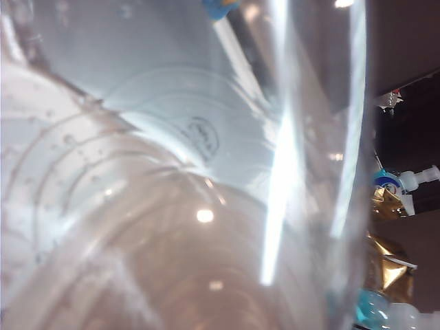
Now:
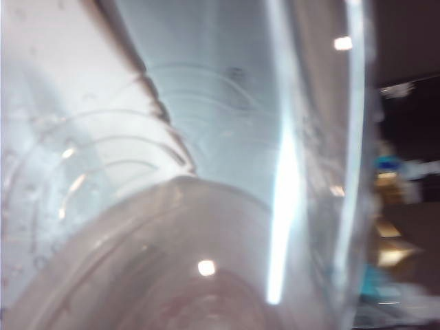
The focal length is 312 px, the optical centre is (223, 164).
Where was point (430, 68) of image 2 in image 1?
[390, 87]
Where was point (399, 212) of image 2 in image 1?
[397, 229]
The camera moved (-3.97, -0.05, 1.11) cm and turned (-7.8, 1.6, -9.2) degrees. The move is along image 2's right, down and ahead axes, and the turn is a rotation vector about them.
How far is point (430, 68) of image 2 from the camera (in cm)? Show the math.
Match in image 1: (390, 87)
Lens distortion: small
Without the rotation = (390, 87) rotated by (7.8, -1.6, 9.2) degrees = (399, 70)
Disparity in x = 399 - 430 = -31 px
Pixels from centre = 399 - 223 = 176 px
Depth = (focal length × move right - pixels from centre × move ahead) / disparity = (312 × (-3.97) - 176 × 1.11) / (-31) = (-1238.64 - 195.36) / (-31) = -1434 / (-31) = 46.3 cm
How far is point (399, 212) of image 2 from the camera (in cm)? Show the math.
Match in image 1: (397, 229)
Lens distortion: small
Without the rotation = (397, 229) rotated by (7.8, -1.6, 9.2) degrees = (373, 210)
Disparity in x = 373 - 399 = -26 px
Pixels from centre = 373 - 223 = 150 px
Depth = (focal length × move right - pixels from centre × move ahead) / disparity = (312 × (-3.97) - 150 × 1.11) / (-26) = (-1238.64 - 166.5) / (-26) = -1405.14 / (-26) = 54.0 cm
